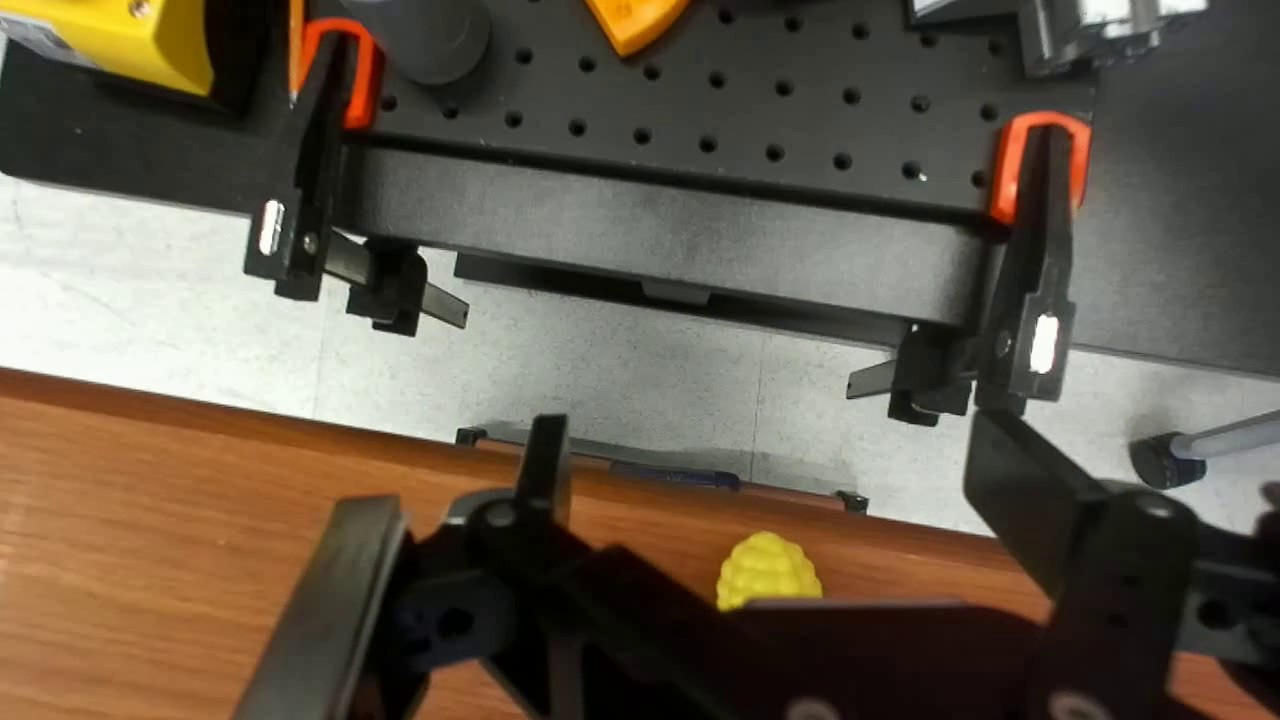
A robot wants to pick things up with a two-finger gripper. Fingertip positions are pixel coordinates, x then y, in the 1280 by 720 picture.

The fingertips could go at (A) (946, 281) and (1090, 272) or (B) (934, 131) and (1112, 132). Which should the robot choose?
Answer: A

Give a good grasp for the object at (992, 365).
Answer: [[932, 247], [1109, 271]]

